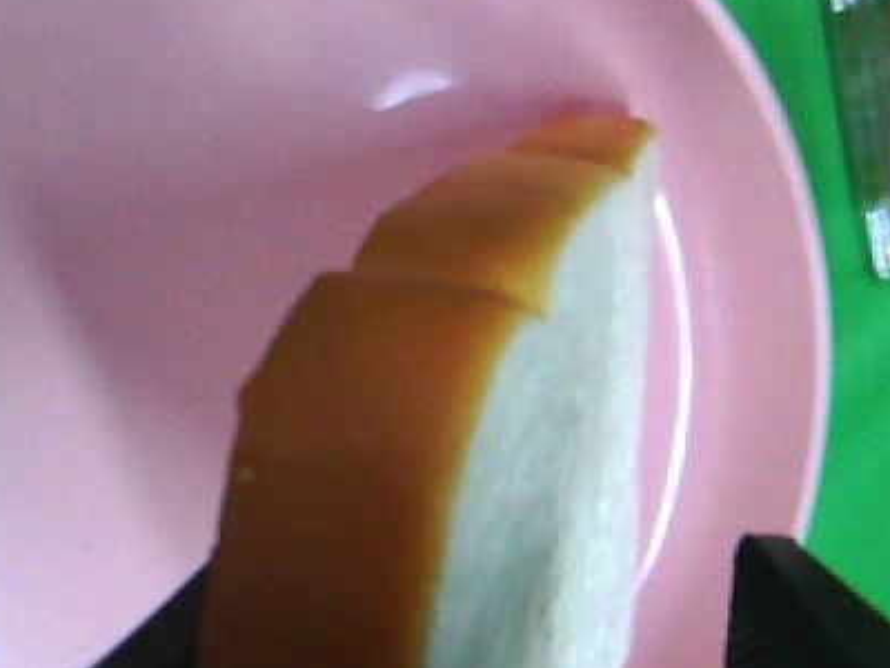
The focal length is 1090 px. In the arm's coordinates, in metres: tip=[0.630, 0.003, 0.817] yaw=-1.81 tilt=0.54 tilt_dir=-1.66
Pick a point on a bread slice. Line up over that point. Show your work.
Bread slice: pixel (419, 613)
Where the gripper would land: (261, 404)
Gap right in the image ≈ -0.025 m (as if seen from straight overhead; perspective puts the point's pixel right of the landing spot)
Gap up in the image ≈ 0.023 m (as if seen from straight overhead; perspective puts the point's pixel below the landing spot)
Image right, in the arm's axes = (cos(yaw), sin(yaw)) = (cos(-1.81), sin(-1.81)) = (-0.237, -0.972)
Image up, in the arm's axes = (-sin(yaw), cos(yaw)) = (0.972, -0.237)
Move = gap right × image right + gap up × image up = -0.025 × (-0.237, -0.972) + 0.023 × (0.972, -0.237) = (0.028, 0.019) m
Target = tip + move = (0.630, 0.003) + (0.028, 0.019) = (0.658, 0.022) m
Distance to move = √(0.028² + 0.019²) = 0.034 m
Lined up before the move (within 0.02 m)? 0.034 ≥ 0.02, so no
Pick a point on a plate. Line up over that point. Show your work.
Plate: pixel (121, 87)
Where the gripper would land: (261, 404)
Gap right in the image ≈ -0.020 m
Gap up in the image ≈ 0.051 m
Image right, in the arm's axes = (cos(yaw), sin(yaw)) = (cos(-1.81), sin(-1.81)) = (-0.237, -0.972)
Image up, in the arm's axes = (-sin(yaw), cos(yaw)) = (0.972, -0.237)
Move = gap right × image right + gap up × image up = -0.020 × (-0.237, -0.972) + 0.051 × (0.972, -0.237) = (0.054, 0.007) m
Target = tip + move = (0.630, 0.003) + (0.054, 0.007) = (0.684, 0.010) m
Distance to move = √(0.054² + 0.007²) = 0.054 m
Lined up before the move (within 0.02 m)? 0.054 ≥ 0.02, so no
